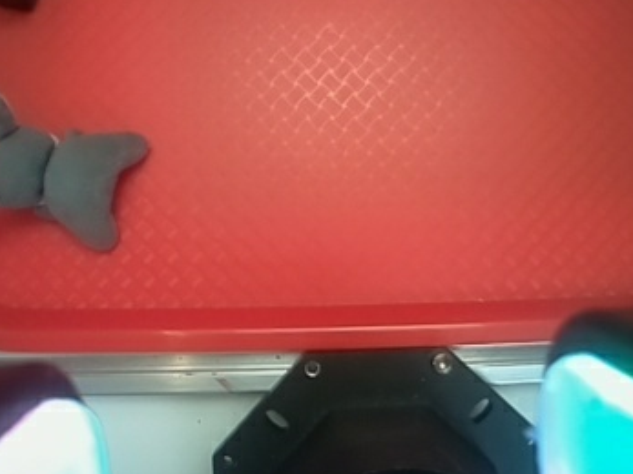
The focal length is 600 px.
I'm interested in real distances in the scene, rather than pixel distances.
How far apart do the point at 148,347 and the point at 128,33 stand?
0.498 ft

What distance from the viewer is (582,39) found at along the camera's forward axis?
11.48 inches

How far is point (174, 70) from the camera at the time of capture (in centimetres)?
29.0

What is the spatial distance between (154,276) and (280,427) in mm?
91

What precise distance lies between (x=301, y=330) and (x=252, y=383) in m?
0.036

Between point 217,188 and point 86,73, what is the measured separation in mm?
87

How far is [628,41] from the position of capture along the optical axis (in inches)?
11.48

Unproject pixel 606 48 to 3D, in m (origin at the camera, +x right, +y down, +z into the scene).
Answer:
(0.147, -0.095, 0.292)

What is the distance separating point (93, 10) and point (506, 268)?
9.43 inches

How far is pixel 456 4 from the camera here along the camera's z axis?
11.46 inches

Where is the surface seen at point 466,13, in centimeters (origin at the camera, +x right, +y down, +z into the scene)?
(7.5, -11.1, 29.1)

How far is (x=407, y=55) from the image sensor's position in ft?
0.955

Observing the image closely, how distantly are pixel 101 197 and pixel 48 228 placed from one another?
0.043 metres

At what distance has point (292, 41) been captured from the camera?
0.954 feet

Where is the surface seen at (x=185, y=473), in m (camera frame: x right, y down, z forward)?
(-0.062, 0.112, 0.292)

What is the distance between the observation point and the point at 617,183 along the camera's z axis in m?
0.291

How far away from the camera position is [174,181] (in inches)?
11.43

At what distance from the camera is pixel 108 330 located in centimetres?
27.9
